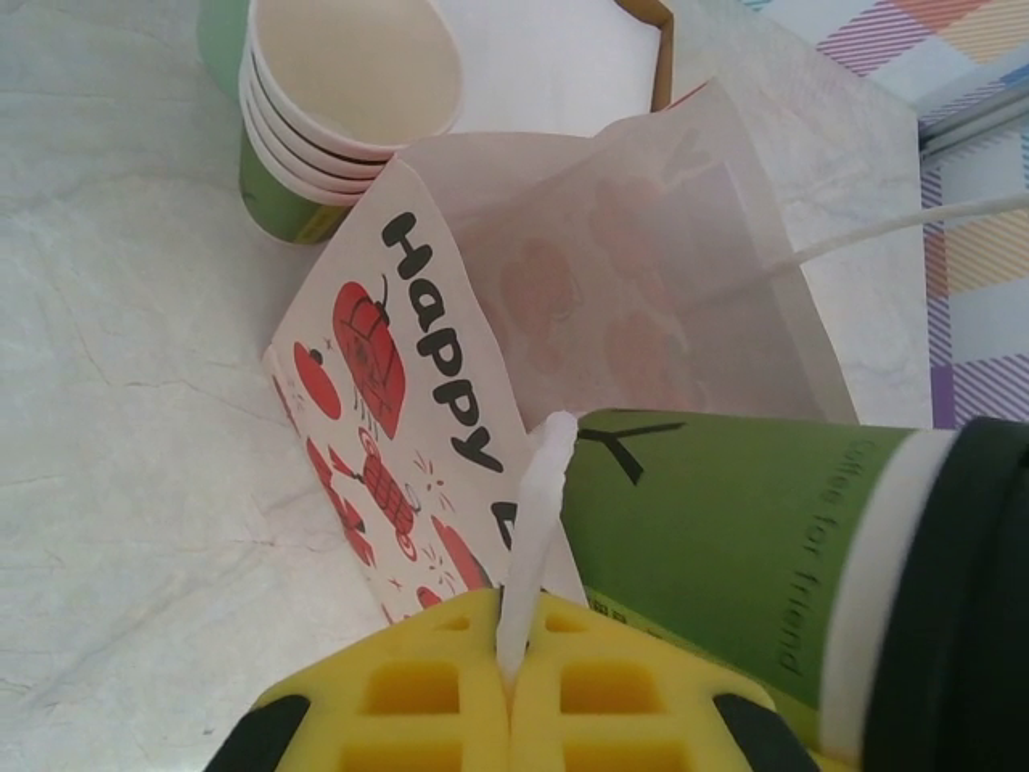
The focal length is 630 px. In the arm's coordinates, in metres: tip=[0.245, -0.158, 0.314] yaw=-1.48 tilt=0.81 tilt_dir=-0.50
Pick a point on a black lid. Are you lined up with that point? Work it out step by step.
Black lid: at (923, 690)
Spot straight below the gripper: (233, 545)
Offset right in the picture ≈ 0.052 m
Offset up in the picture ≈ -0.010 m
Picture right, in the arm's axes = (cos(yaw), sin(yaw)) = (cos(-1.48), sin(-1.48)) = (0.091, -0.996)
Picture up, in the arm's axes = (-sin(yaw), cos(yaw)) = (0.996, 0.091)
Move = offset right · picture right + offset up · picture up = 0.052 · (0.091, -0.996) + (-0.010) · (0.996, 0.091) = (-0.005, -0.053) m
Target = tip + move = (0.245, -0.158) + (-0.005, -0.053) = (0.240, -0.211) m
Length of the move = √((-0.005)² + (-0.053)²) = 0.053 m
Lined up (within 0.02 m)? 0.053 ≥ 0.02, so no
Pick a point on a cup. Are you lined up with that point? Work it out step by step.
Cup: at (362, 76)
Spot straight below the gripper: (233, 545)
Offset right in the picture ≈ 0.018 m
Offset up in the picture ≈ 0.199 m
Picture right, in the arm's axes = (cos(yaw), sin(yaw)) = (cos(-1.48), sin(-1.48)) = (0.091, -0.996)
Picture up, in the arm's axes = (-sin(yaw), cos(yaw)) = (0.996, 0.091)
Move = offset right · picture right + offset up · picture up = 0.018 · (0.091, -0.996) + 0.199 · (0.996, 0.091) = (0.200, 0.000) m
Target = tip + move = (0.245, -0.158) + (0.200, 0.000) = (0.445, -0.158) m
Length of the move = √(0.200² + 0.000²) = 0.200 m
Lined up (within 0.02 m)? 0.200 ≥ 0.02, so no
